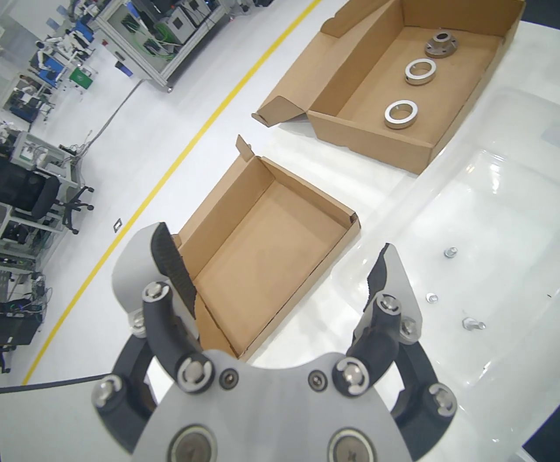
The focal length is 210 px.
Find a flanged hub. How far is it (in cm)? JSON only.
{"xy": [441, 44], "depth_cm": 33.4}
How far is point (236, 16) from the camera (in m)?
2.334
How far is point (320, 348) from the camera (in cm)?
30.2
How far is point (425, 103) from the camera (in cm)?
33.5
